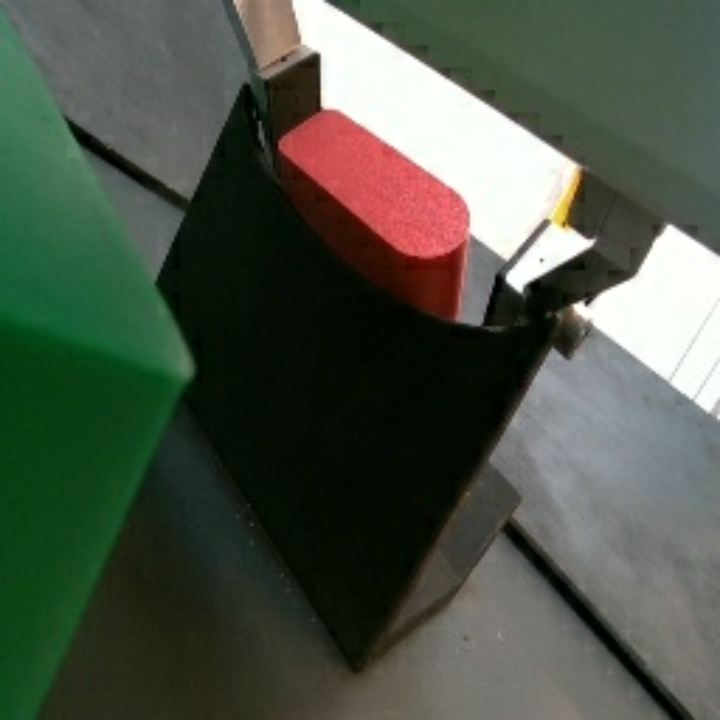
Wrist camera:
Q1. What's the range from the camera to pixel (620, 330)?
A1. 48.7 centimetres

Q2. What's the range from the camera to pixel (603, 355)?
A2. 39.0 centimetres

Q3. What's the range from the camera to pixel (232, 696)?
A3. 7.6 centimetres

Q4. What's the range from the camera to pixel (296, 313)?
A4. 12.5 centimetres

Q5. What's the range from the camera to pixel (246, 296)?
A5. 13.6 centimetres

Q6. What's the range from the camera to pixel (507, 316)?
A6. 11.0 centimetres

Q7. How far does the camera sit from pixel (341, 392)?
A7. 11.5 centimetres

